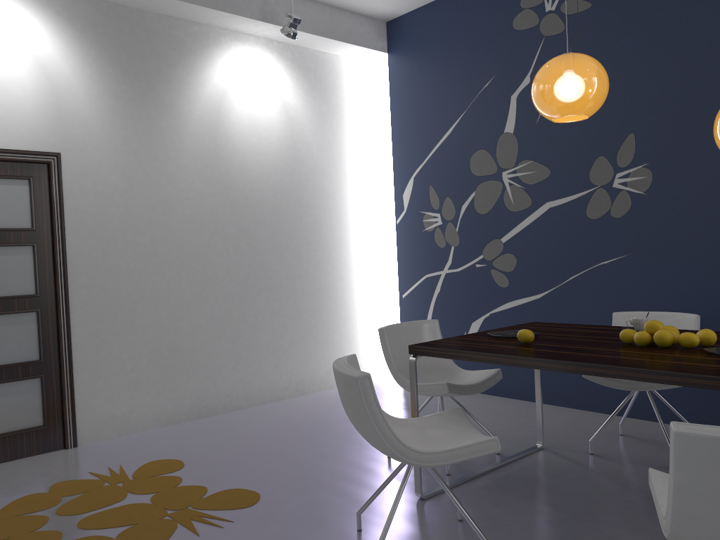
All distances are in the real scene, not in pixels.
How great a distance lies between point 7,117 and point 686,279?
461 cm

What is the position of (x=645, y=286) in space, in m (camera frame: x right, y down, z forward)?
(1.98, 0.11, 4.31)

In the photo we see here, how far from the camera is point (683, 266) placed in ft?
13.5

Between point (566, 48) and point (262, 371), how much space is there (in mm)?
3565

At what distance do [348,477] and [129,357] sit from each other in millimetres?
2059

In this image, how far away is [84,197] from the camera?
4.44m

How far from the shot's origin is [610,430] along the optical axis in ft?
13.6

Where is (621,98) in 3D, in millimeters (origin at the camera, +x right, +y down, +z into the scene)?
(1832, -1205, 4372)

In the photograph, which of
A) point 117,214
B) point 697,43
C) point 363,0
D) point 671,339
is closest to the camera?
point 671,339

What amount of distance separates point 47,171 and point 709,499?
4.29 meters

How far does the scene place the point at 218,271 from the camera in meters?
5.14

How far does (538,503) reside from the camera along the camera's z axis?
3.02m

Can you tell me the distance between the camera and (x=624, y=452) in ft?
12.2

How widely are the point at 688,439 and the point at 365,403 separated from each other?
3.79ft

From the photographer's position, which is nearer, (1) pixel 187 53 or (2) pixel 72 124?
(2) pixel 72 124

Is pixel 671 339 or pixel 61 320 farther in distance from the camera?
pixel 61 320

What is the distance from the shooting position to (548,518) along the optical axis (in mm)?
2853

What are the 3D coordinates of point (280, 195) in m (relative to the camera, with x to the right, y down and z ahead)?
(-0.71, -0.67, 5.56)

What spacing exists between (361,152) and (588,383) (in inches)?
120

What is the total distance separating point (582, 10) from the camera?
4553mm

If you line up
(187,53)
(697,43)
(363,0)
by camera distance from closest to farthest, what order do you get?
(697,43)
(187,53)
(363,0)

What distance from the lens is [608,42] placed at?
4419 mm

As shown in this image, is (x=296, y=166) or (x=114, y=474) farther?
(x=296, y=166)
